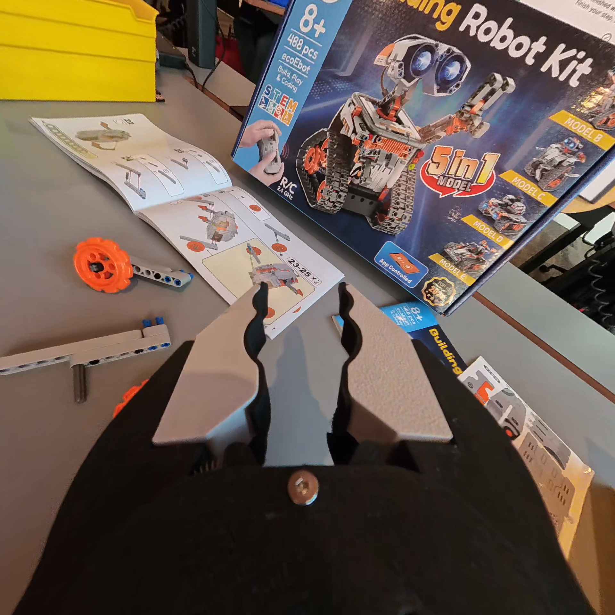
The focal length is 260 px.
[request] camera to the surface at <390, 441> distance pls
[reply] About 6.4 cm.
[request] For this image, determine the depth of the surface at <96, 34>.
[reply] About 30.2 cm.
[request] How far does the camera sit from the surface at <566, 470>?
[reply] About 23.0 cm.
